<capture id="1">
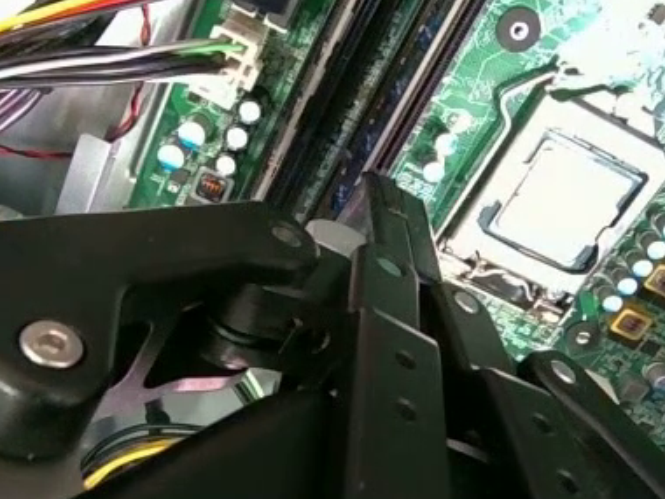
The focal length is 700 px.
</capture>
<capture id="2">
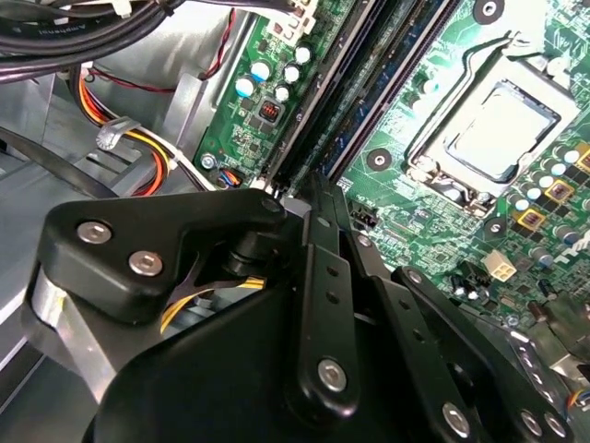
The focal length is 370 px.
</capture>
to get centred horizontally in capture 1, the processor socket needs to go left.
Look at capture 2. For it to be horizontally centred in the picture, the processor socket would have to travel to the left.
